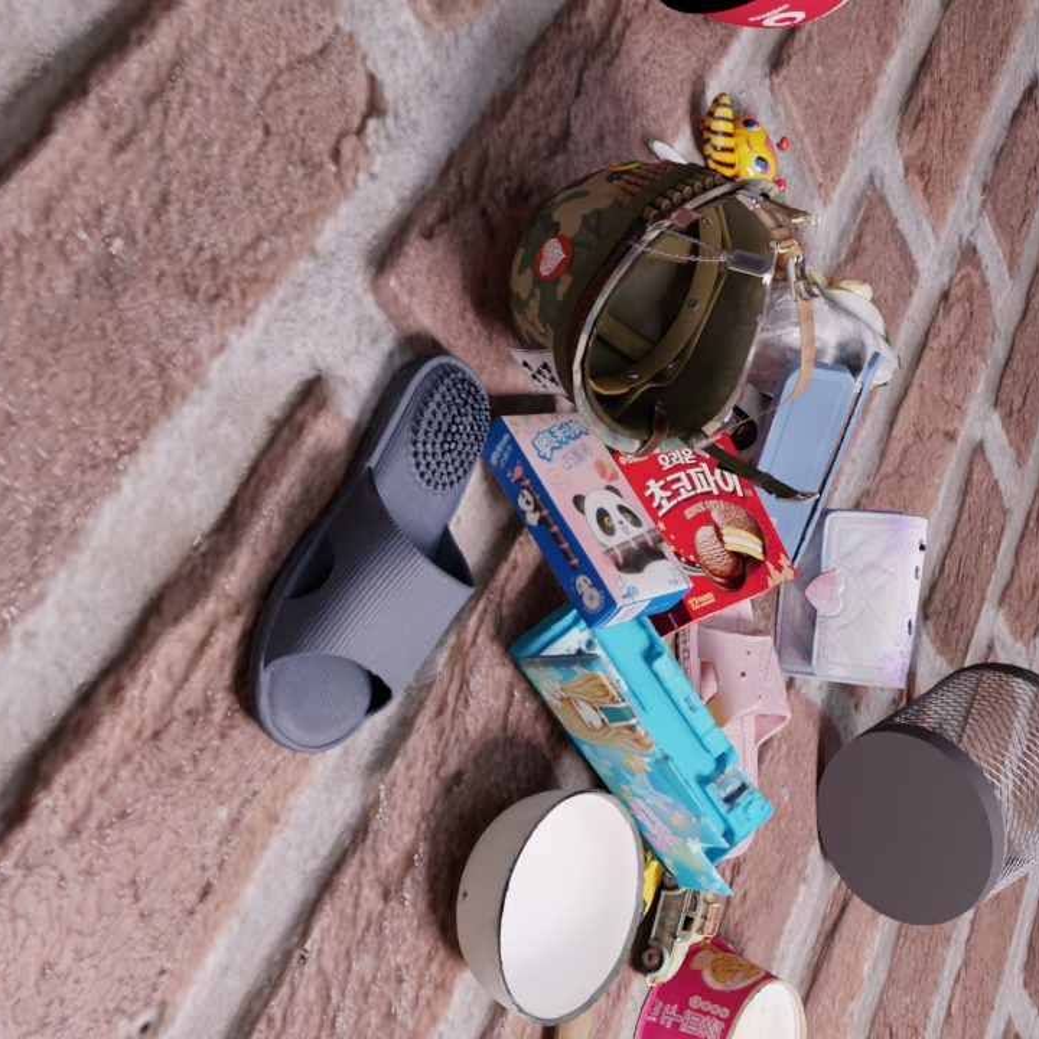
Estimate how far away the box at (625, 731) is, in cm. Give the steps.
Edge pixels: (537, 625), (730, 894)
Actual span: about 22.8 cm
Span in the image = sqrt((730 - 537)^2 + (894 - 625)^2) = 331 px
Focal length: about 1320 px
Distance from the camera = focal length * actual span / span in the image = 1320 * 22.8 / 331 = 90.9 cm
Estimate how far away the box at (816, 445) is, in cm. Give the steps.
Edge pixels: (871, 355), (791, 561)
Actual span: about 18.4 cm
Span in the image = sqrt((871 - 791)^2 + (561 - 355)^2) = 221 px
Distance from the camera = focal length * actual span / span in the image = 1320 * 18.4 / 221 = 109.9 cm
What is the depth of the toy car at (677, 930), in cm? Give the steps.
Edge pixels: (682, 888), (655, 986)
Actual span: about 8.1 cm
Span in the image = sqrt((682 - 655)^2 + (986 - 888)^2) = 102 px
Distance from the camera = focal length * actual span / span in the image = 1320 * 8.1 / 102 = 104.8 cm
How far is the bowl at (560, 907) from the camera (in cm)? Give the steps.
Edge pixels: (550, 790), (548, 1025)
Actual span: about 15.9 cm
Span in the image = sqrt((550 - 548)^2 + (1025 - 790)^2) = 235 px
Distance from the camera = focal length * actual span / span in the image = 1320 * 15.9 / 235 = 89.3 cm
